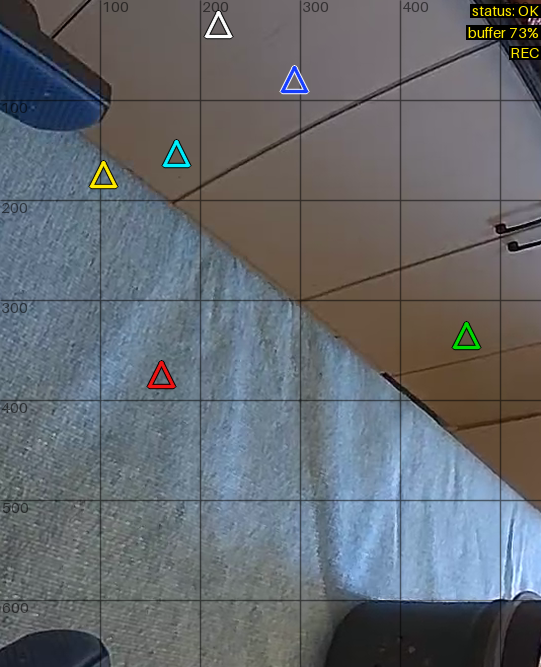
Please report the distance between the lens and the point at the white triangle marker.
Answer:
32.1 inches
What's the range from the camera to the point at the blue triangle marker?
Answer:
34.8 inches
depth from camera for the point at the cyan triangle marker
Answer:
41.8 inches
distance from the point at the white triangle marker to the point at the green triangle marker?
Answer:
35.7 inches
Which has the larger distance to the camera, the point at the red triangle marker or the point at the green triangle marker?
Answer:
The point at the green triangle marker
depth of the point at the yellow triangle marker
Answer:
8.7 inches
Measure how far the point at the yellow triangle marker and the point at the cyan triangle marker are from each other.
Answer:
34.9 inches
